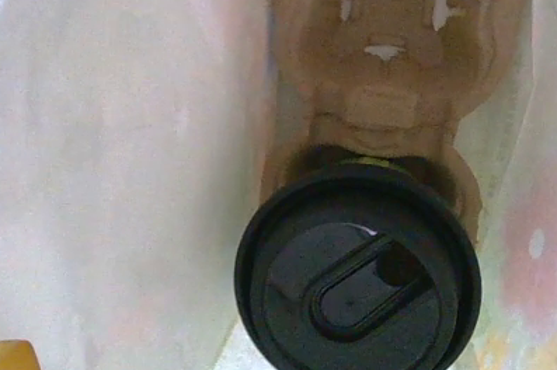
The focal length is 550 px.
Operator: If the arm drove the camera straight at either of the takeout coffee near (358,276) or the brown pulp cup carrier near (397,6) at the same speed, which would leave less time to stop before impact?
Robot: The takeout coffee.
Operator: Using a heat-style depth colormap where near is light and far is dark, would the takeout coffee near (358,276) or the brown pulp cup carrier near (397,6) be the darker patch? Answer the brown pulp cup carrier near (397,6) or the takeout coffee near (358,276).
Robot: The brown pulp cup carrier.
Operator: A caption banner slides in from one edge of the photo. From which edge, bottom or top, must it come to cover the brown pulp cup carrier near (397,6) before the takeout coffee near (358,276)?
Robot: Top.
